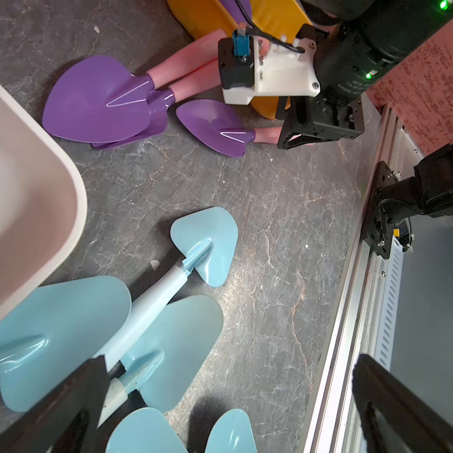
### Where's the pink handle at (199, 52) relative to you, gripper frame, all three ways?
[A] right: 31 mm, up: 120 mm, forward: 268 mm
[B] left: 31 mm, up: 120 mm, forward: 268 mm
[C] right: 31 mm, down: 120 mm, forward: 268 mm
[D] left: 31 mm, down: 120 mm, forward: 268 mm
B

